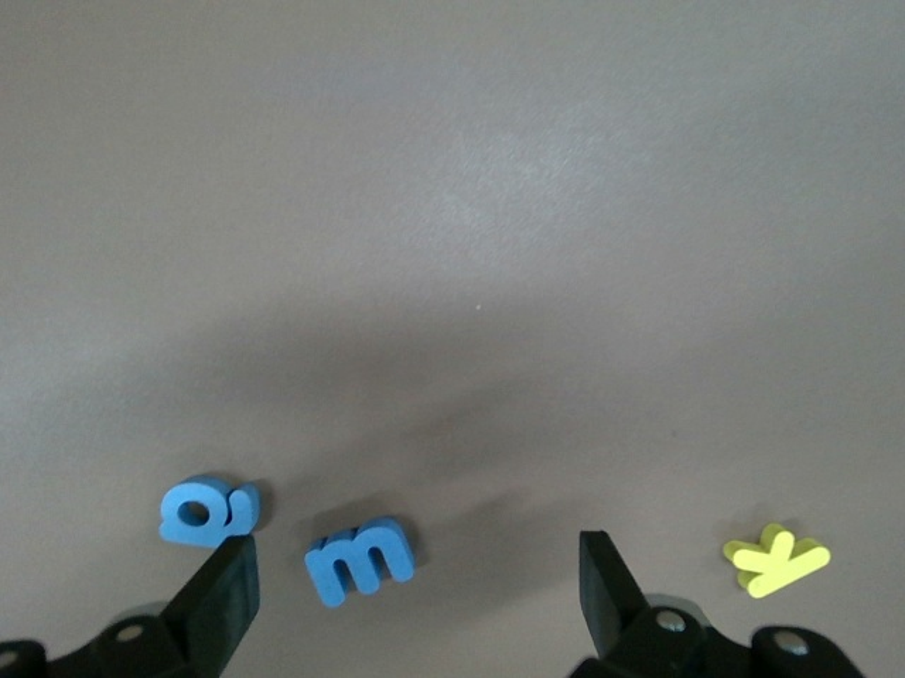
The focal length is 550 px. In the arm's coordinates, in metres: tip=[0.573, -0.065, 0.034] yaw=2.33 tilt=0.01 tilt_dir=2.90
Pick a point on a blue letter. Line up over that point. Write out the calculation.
Blue letter: pixel (208, 510)
Where the gripper would land: (424, 491)
Gap right in the picture ≈ -0.080 m
Gap up in the picture ≈ -0.006 m
Picture right, in the arm's axes = (cos(yaw), sin(yaw)) = (cos(2.33), sin(2.33)) = (-0.688, 0.725)
Picture up, in the arm's axes = (-sin(yaw), cos(yaw)) = (-0.725, -0.688)
Move = gap right × picture right + gap up × picture up = -0.080 × (-0.688, 0.725) + (-0.006) × (-0.725, -0.688) = (0.059, -0.054) m
Goal = tip + move = (0.573, -0.065) + (0.059, -0.054) = (0.632, -0.119) m
Distance to move = √(0.059² + (-0.054)²) = 0.080 m
Lined up to begin with (within 0.02 m)? 0.080 ≥ 0.02, so no
